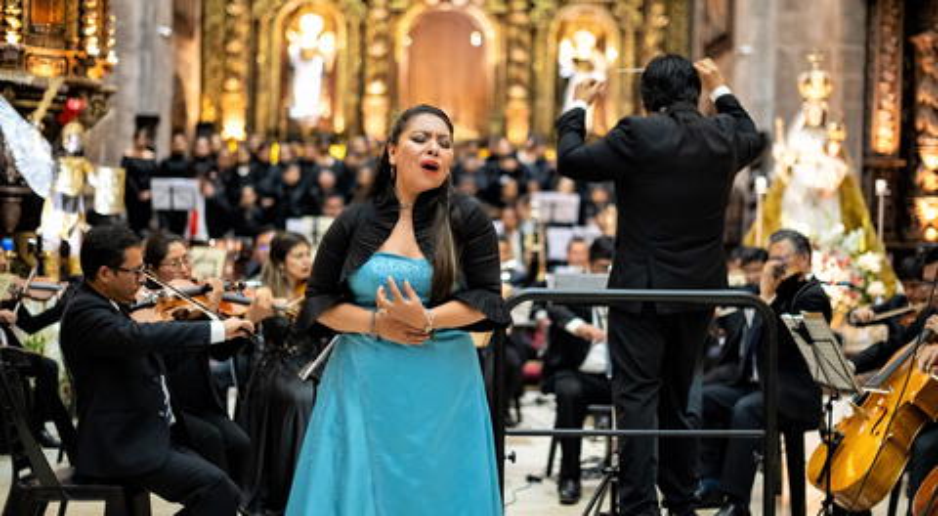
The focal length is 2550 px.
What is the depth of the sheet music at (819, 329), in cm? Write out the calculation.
Edge pixels: (812, 312), (837, 345)
Actual size ≈ 17.2 cm
Size in the image = √((837 - 812)² + (345 - 312)²) = 41 px
Depth = focal length × actual size / size in the image = 2550 × 17.2 / 41 = 1069.8 cm
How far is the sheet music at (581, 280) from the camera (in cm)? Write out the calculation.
Edge pixels: (548, 281), (607, 281)
Actual size ≈ 33.3 cm
Size in the image = 607 - 548 = 59 px
Depth = focal length × actual size / size in the image = 2550 × 33.3 / 59 = 1439.2 cm
